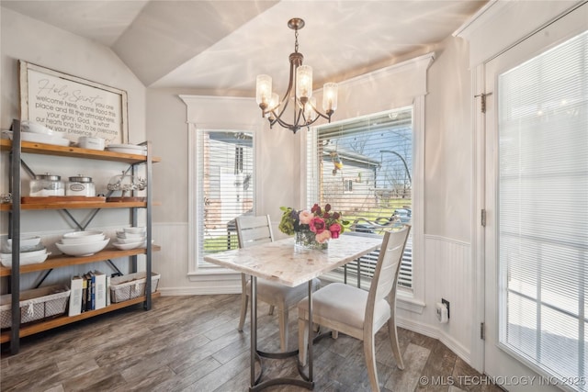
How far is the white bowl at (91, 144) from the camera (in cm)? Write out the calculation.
Edge pixels: (77, 141), (105, 144)
True size ≈ 24.2 cm
Size in pixels = √((105 − 77)² + (144 − 141)²) = 28 px
Focal length ≈ 250 px
Distance from the camera = focal length × true size ÷ size in pixels = 250 × 24.2 ÷ 28 = 216.1 cm
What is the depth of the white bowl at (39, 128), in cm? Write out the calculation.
Edge pixels: (20, 127), (55, 132)
True size ≈ 26.8 cm
Size in pixels = √((55 − 20)² + (132 − 127)²) = 35 px
Distance from the camera = focal length × true size ÷ size in pixels = 250 × 26.8 ÷ 35 = 191.4 cm
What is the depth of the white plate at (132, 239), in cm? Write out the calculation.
Edge pixels: (116, 241), (144, 239)
True size ≈ 27.6 cm
Size in pixels = √((144 − 116)² + (241 − 239)²) = 28 px
Distance from the camera = focal length × true size ÷ size in pixels = 250 × 27.6 ÷ 28 = 246.4 cm
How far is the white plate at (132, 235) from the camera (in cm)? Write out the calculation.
Edge pixels: (115, 234), (145, 234)
True size ≈ 28.6 cm
Size in pixels = 145 − 115 = 30 px
Distance from the camera = focal length × true size ÷ size in pixels = 250 × 28.6 ÷ 30 = 238.3 cm
